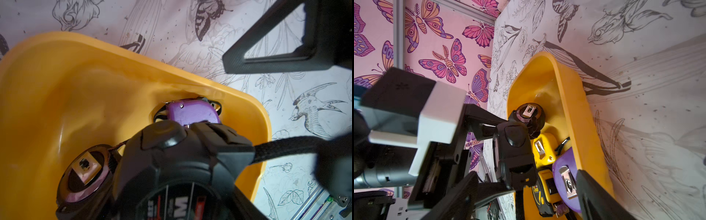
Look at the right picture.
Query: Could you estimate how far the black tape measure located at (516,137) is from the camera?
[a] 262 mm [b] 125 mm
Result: [b]
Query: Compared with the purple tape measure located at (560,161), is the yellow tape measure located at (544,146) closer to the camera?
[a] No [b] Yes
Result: [a]
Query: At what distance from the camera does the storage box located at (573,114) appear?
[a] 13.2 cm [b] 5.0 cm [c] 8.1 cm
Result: [a]
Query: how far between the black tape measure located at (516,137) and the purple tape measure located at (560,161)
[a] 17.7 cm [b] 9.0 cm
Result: [b]
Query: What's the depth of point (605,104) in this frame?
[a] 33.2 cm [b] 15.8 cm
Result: [b]
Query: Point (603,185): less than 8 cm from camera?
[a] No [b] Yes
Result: [a]
